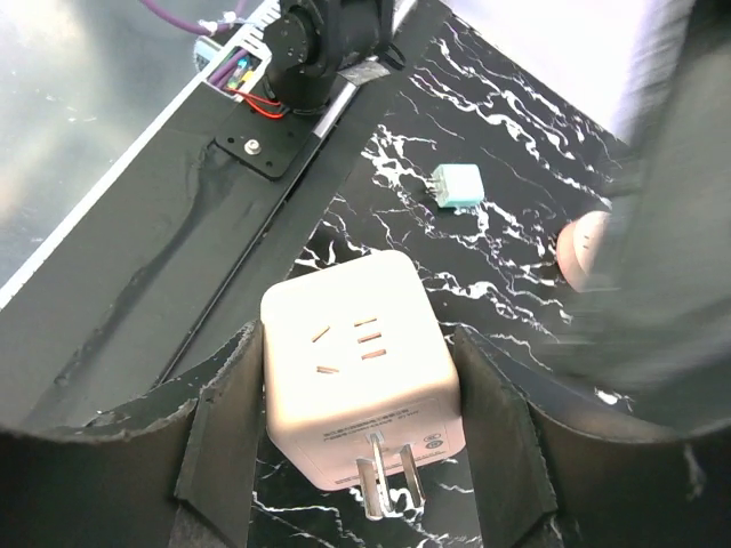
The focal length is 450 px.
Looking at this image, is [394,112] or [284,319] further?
[394,112]

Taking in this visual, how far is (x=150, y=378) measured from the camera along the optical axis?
33.9cm

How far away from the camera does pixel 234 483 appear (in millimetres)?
106

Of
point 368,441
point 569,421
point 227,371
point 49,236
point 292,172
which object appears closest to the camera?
point 569,421

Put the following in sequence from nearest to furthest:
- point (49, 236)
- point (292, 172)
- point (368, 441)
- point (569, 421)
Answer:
point (569, 421) → point (368, 441) → point (49, 236) → point (292, 172)

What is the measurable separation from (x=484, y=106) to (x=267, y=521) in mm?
492

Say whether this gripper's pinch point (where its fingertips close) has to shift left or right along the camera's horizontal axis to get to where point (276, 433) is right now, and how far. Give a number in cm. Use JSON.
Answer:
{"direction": "left", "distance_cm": 2.4}

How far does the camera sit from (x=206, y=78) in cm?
42.3

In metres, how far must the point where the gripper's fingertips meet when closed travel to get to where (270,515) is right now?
0.265

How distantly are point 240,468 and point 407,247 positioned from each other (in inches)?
13.94

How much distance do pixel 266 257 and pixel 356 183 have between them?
0.121 meters

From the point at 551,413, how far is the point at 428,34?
570 millimetres

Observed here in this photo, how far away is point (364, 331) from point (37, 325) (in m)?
0.306

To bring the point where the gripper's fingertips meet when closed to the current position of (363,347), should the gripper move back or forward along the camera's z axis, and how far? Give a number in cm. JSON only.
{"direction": "back", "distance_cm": 1.8}

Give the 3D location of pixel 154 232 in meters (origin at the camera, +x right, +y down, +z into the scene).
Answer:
(-0.178, -0.039, 0.369)

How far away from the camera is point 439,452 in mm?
143

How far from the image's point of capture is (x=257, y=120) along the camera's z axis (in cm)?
42.2

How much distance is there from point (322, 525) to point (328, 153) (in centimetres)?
33.7

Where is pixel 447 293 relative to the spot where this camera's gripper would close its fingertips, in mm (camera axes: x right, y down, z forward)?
(79, -4, 300)

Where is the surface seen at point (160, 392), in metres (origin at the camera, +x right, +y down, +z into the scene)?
(-0.043, 0.023, 0.092)

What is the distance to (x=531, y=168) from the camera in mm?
537

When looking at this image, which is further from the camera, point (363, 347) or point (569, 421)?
point (363, 347)

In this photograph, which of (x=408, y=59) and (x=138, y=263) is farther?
(x=408, y=59)

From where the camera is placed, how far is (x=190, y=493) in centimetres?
8.1

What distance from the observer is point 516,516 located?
0.089 metres

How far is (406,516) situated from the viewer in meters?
0.377

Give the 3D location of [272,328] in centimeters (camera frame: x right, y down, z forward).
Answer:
(-3.1, 1.6, 14.3)
